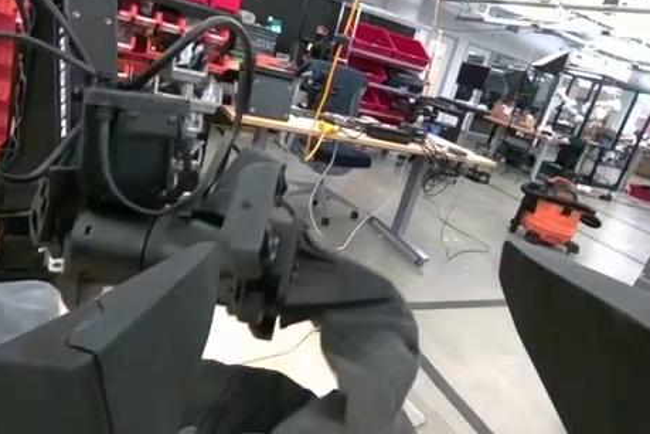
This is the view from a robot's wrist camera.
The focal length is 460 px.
Relative to my gripper, is the dark hat at (371, 349) on the left or the right? Right
Moving forward 200 millimetres along where it's aimed, does the hand stay short of the dark hat at (371, 349)? Nope
